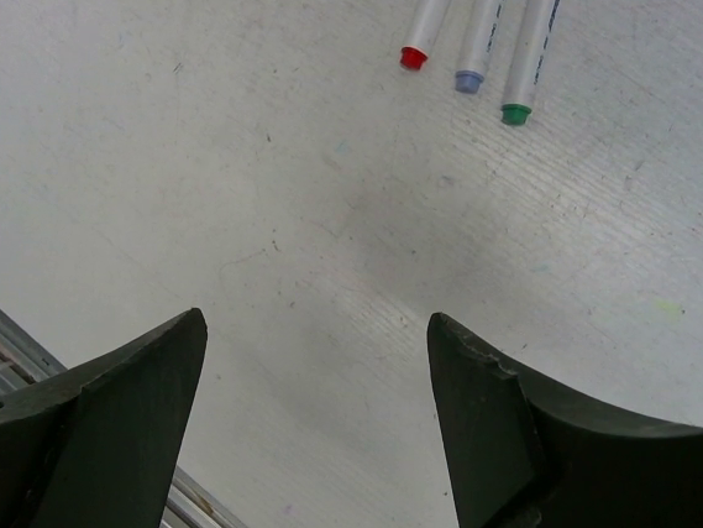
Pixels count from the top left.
1. If I'm looking through this camera, how far away is the spot at pixel [421, 285] (centimetres)? Digits only.
24.7
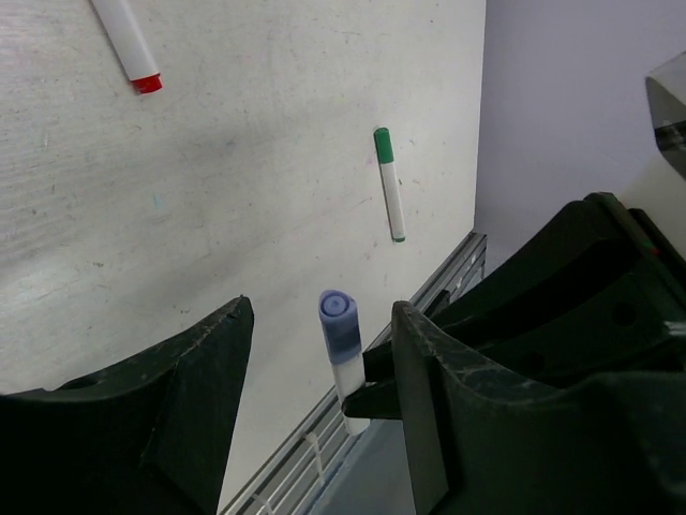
2. If I'm looking through this camera, how far away is the spot at pixel [528, 196] (centimetres)? Digits only.
68.1
